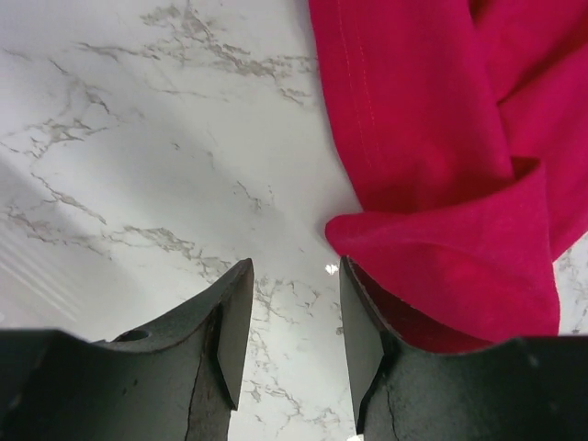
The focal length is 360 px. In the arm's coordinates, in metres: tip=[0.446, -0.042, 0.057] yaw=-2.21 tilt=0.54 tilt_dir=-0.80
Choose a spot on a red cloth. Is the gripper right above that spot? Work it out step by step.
Red cloth: pixel (456, 98)
Where the gripper would land: (288, 228)
Error right in the picture: about 0.067 m
Error up in the picture: about 0.065 m
Picture right, in the arm's axes = (cos(yaw), sin(yaw)) = (cos(-2.21), sin(-2.21)) = (-0.597, -0.803)
Picture up, in the arm's axes = (-sin(yaw), cos(yaw)) = (0.803, -0.597)
Move = error right * picture right + error up * picture up = 0.067 * (-0.597, -0.803) + 0.065 * (0.803, -0.597) = (0.012, -0.093) m
New position = tip + move = (0.446, -0.042) + (0.012, -0.093) = (0.458, -0.135) m
Distance to move = sqrt(0.012^2 + (-0.093)^2) = 0.094 m
Lined up (within 0.02 m)? 0.094 >= 0.02, so no
